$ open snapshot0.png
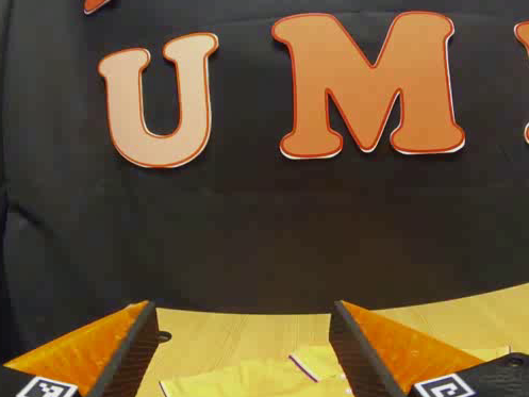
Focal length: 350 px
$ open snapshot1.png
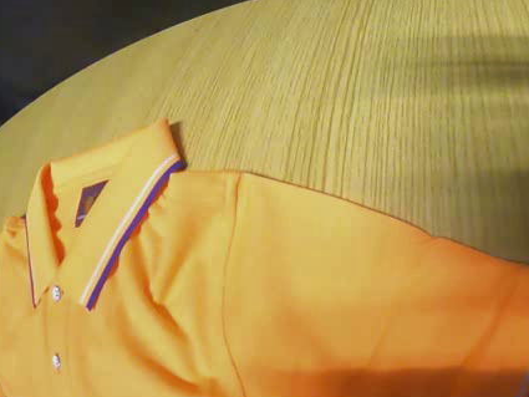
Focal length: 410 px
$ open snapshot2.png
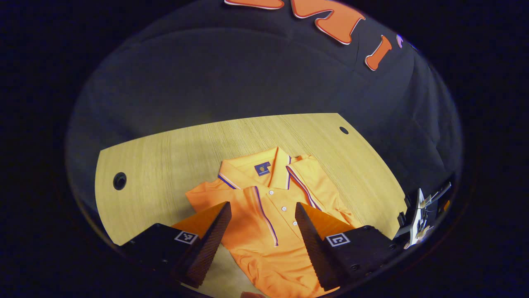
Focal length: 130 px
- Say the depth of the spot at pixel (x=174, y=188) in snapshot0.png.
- 72.3 cm
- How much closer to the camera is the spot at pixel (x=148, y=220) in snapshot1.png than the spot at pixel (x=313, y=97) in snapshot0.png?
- 41.6 cm
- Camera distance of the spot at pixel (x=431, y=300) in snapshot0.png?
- 71.9 cm
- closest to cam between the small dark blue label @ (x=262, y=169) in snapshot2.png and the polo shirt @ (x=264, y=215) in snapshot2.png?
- the polo shirt
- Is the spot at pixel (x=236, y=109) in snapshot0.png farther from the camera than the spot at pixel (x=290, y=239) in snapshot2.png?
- yes
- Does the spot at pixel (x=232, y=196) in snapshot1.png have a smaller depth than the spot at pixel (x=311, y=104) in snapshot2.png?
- yes
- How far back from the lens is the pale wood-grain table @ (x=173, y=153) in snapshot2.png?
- 28.1 cm
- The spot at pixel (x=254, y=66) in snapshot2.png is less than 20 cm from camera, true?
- no
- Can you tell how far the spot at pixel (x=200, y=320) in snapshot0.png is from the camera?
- 71.7 cm
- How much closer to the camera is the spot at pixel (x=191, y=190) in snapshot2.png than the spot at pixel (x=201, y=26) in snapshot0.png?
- 39.9 cm
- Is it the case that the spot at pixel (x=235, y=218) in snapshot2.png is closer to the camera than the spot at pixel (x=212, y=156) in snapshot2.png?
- yes
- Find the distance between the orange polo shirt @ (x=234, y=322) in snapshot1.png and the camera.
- 17.2 cm
